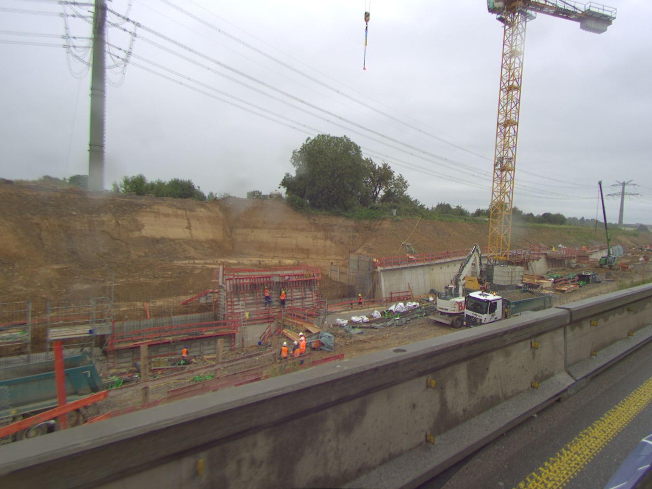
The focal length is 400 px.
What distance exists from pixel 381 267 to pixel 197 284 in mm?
22216

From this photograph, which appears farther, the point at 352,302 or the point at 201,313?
the point at 352,302

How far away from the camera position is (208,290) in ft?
156

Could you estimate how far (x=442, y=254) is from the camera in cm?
5654

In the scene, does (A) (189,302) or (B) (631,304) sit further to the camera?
(A) (189,302)

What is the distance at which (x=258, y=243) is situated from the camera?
65.0 metres

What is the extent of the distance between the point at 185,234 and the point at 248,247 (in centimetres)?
1025

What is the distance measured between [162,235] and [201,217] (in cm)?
762

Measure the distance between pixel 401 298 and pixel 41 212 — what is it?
148 ft

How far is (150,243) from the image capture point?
178 ft

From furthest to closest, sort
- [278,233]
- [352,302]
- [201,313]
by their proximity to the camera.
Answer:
[278,233], [352,302], [201,313]

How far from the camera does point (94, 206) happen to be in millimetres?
54972

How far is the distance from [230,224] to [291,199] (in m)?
11.6

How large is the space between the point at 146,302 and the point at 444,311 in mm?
30164

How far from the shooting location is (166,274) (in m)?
48.6

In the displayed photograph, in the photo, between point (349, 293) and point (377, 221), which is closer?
point (349, 293)

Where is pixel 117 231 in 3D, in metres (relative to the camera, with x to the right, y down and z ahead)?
(-27.24, -1.60, 53.09)

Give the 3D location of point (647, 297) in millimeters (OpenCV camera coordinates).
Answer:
(4794, 763, 5975)

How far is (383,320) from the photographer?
124ft

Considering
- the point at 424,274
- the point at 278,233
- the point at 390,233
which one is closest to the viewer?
the point at 424,274

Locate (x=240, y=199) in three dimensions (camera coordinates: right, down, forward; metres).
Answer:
(-15.17, -7.82, 72.24)

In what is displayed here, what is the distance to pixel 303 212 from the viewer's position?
7042 cm

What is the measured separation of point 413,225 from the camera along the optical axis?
6734 centimetres
